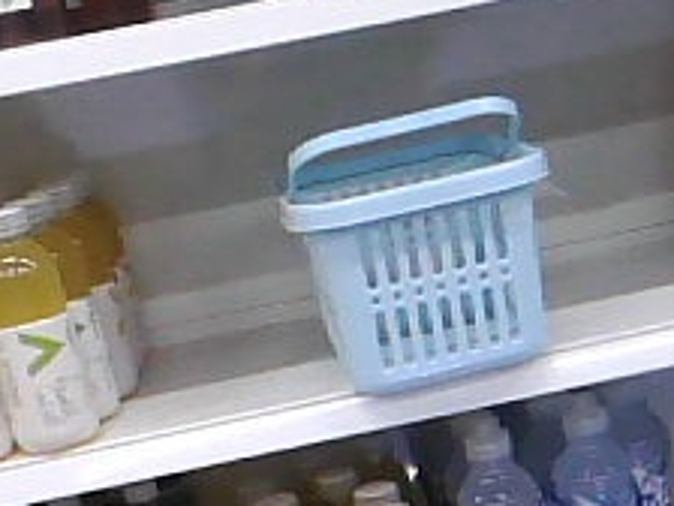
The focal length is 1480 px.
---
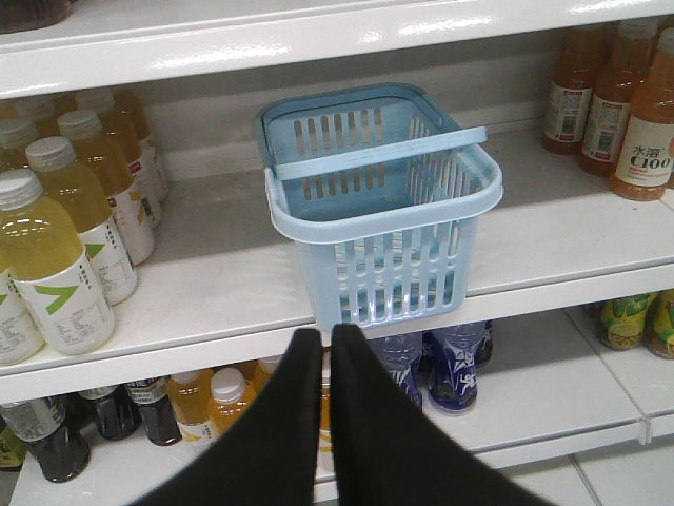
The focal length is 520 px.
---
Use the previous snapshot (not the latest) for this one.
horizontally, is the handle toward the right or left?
Right
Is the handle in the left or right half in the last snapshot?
Right
